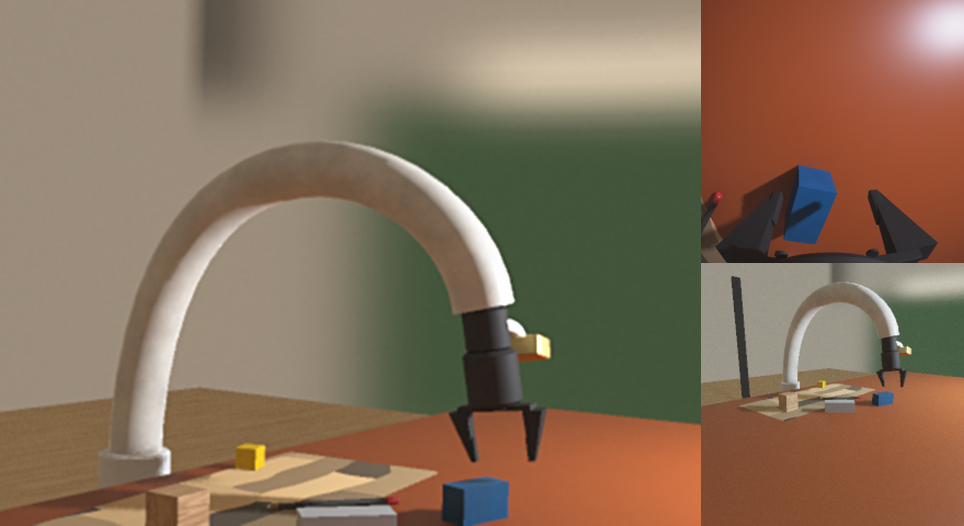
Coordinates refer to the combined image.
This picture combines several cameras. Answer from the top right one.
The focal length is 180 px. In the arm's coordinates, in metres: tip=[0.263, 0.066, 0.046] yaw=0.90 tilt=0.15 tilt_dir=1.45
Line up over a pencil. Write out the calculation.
Pencil: pixel (706, 218)
Where the gripper would land: (817, 162)
Error right in the picture: about -0.140 m
Error up in the picture: about -0.070 m
Picture right, in the arm's axes = (cos(yaw), sin(yaw)) = (cos(0.90), sin(0.90)) = (0.622, 0.783)
Picture up, in the arm's axes = (-sin(yaw), cos(yaw)) = (-0.783, 0.622)
Move = error right * picture right + error up * picture up = -0.140 * (0.622, 0.783) + (-0.070) * (-0.783, 0.622) = (-0.032, -0.153) m
Target = tip + move = (0.263, 0.066) + (-0.032, -0.153) = (0.231, -0.087) m
Length of the move = sqrt((-0.032)^2 + (-0.153)^2) = 0.156 m
Lined up already (within 0.02 m)? 0.156 >= 0.02, so no
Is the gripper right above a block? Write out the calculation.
Block: pixel (808, 205)
Where the gripper would land: (817, 162)
Error right in the picture: about -0.012 m
Error up in the picture: about -0.022 m
Picture right, in the arm's axes = (cos(yaw), sin(yaw)) = (cos(0.90), sin(0.90)) = (0.622, 0.783)
Picture up, in the arm's axes = (-sin(yaw), cos(yaw)) = (-0.783, 0.622)
Move = error right * picture right + error up * picture up = -0.012 * (0.622, 0.783) + (-0.022) * (-0.783, 0.622) = (0.010, -0.023) m
Target = tip + move = (0.263, 0.066) + (0.010, -0.023) = (0.273, 0.043) m
Length of the move = sqrt(0.010^2 + (-0.023)^2) = 0.025 m
Lined up (within 0.02 m)? 0.025 >= 0.02, so no
